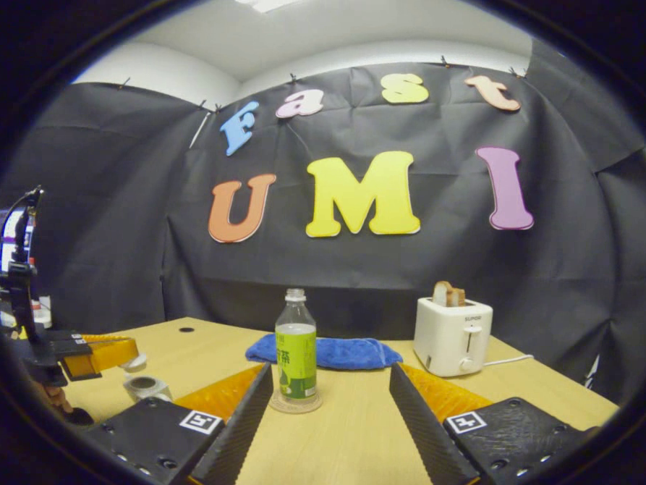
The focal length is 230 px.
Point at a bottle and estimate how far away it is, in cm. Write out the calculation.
Location: (294, 329)
Opposite edges: (276, 345), (315, 345)
Size in the image = 315 - 276 = 39 px
Actual size ≈ 5.6 cm
Depth = focal length × actual size / size in the image = 230 × 5.6 / 39 = 33.0 cm
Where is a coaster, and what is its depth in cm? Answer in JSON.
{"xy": [281, 405], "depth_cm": 30.6}
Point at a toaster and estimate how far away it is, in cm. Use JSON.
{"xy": [451, 326], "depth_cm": 37.8}
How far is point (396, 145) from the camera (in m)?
0.689
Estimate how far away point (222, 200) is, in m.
0.887
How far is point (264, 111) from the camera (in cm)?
93.6
